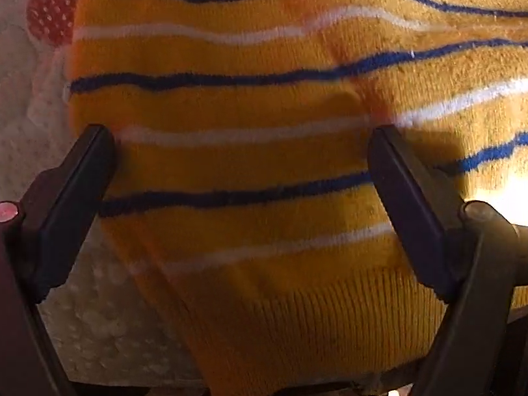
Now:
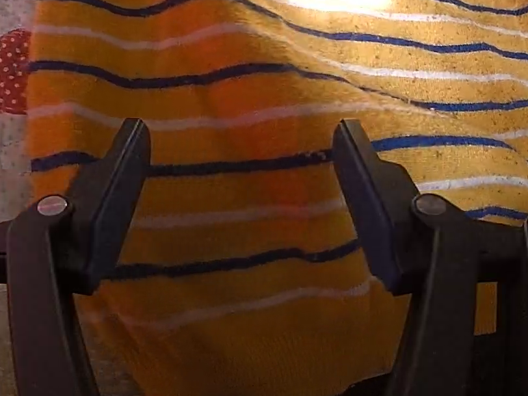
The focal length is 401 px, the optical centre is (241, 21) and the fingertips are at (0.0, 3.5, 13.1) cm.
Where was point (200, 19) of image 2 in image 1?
out of view
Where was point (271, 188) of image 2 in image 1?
[356, 95]
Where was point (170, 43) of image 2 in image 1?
out of view
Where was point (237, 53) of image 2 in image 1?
out of view
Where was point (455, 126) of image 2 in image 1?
out of view
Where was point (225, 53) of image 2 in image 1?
out of view
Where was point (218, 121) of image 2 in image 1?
[298, 30]
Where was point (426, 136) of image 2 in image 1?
[522, 47]
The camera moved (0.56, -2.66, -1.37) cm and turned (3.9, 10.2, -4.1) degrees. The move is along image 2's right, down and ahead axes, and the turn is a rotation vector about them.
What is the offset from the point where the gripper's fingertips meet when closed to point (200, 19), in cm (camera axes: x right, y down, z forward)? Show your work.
Match in image 1: out of view, so can't triangulate
Depth ~ 18.1 cm
Right of the camera = (x - centre x) * depth / focal length = (200 - 241) * 18.1 / 401 = -1.9 cm
Down from the camera = (y - centre y) * depth / focal length = (19 - 21) * 18.1 / 401 = -0.1 cm
Offset = (right, down, depth) - fingertips = (-1.9, -0.1, 18.1) - (0.0, 3.5, 13.1) = (-1.9, -3.6, 5.0) cm
Between the fingers? no
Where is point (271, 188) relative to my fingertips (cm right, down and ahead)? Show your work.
Match in image 1: (356, 95)
Lens distortion: too large to triangulate
Depth ~ 14.6 cm
Right of the camera ~ 1.1 cm
Down from the camera ~ 6.5 cm
Offset = (right, down, depth) - fingertips = (1.1, 6.5, 14.6) - (0.0, 3.5, 13.1) = (1.1, 3.0, 1.5) cm
Between the fingers? no
